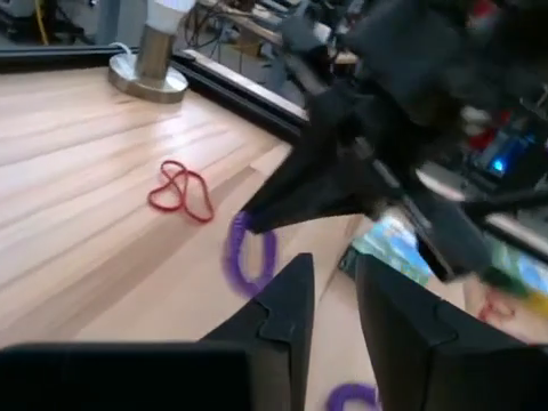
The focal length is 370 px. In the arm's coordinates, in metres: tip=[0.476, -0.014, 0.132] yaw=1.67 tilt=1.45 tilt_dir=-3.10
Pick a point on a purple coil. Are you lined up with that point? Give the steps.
Purple coil: at (354, 392)
Spot straight below the gripper: below the picture
Error right in the picture ≈ 0.079 m
Error up in the picture ≈ 0.068 m
Picture right, in the arm's axes = (cos(yaw), sin(yaw)) = (cos(1.67), sin(1.67)) = (-0.099, 0.995)
Picture up, in the arm's axes = (-sin(yaw), cos(yaw)) = (-0.995, -0.099)
Move = error right × picture right + error up × picture up = 0.079 × (-0.099, 0.995) + 0.068 × (-0.995, -0.099) = (-0.075, 0.072) m
Goal = tip + move = (0.476, -0.014) + (-0.075, 0.072) = (0.401, 0.058) m
Length of the move = √((-0.075)² + 0.072²) = 0.104 m
Lined up (within 0.02 m)? 0.104 ≥ 0.02, so no
